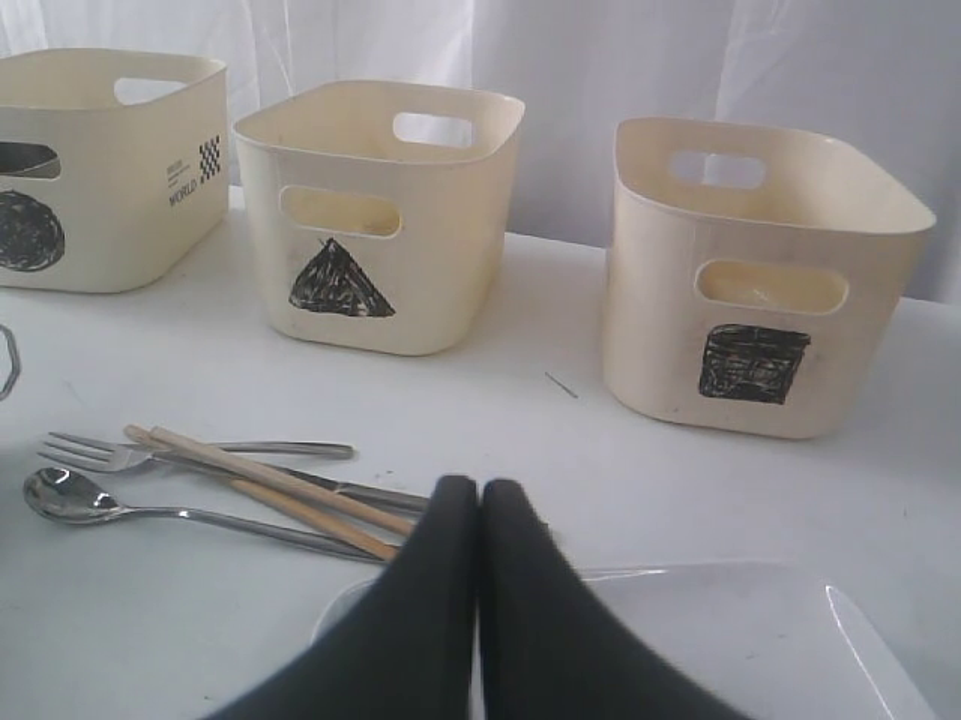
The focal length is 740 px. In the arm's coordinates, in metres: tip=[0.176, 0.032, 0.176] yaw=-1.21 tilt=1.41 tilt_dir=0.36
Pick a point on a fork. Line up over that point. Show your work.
Fork: pixel (81, 453)
Spot straight below the gripper: below the image
Error right in the image ~ -0.212 m
Error up in the image ~ 0.237 m
Image right, in the arm's axes = (cos(yaw), sin(yaw)) = (cos(-1.21), sin(-1.21)) = (0.353, -0.936)
Image up, in the arm's axes = (-sin(yaw), cos(yaw)) = (0.936, 0.353)
Move = error right * image right + error up * image up = -0.212 * (0.353, -0.936) + 0.237 * (0.936, 0.353) = (0.147, 0.282) m
Target = tip + move = (0.176, 0.032) + (0.147, 0.282) = (0.323, 0.314) m
Distance to move = sqrt(0.147**2 + 0.282**2) = 0.318 m
Lined up before the move (within 0.02 m)? 0.318 >= 0.02, so no
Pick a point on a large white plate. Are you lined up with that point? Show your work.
Large white plate: pixel (762, 633)
Spot straight below the gripper: below the image
Error right in the image ~ 0.133 m
Error up in the image ~ 0.131 m
Image right, in the arm's axes = (cos(yaw), sin(yaw)) = (cos(-1.21), sin(-1.21)) = (0.353, -0.936)
Image up, in the arm's axes = (-sin(yaw), cos(yaw)) = (0.936, 0.353)
Move = error right * image right + error up * image up = 0.133 * (0.353, -0.936) + 0.131 * (0.936, 0.353) = (0.170, -0.078) m
Target = tip + move = (0.176, 0.032) + (0.170, -0.078) = (0.346, -0.046) m
Distance to move = sqrt(0.170**2 + (-0.078)**2) = 0.187 m
Lined up (within 0.02 m)? 0.187 >= 0.02, so no
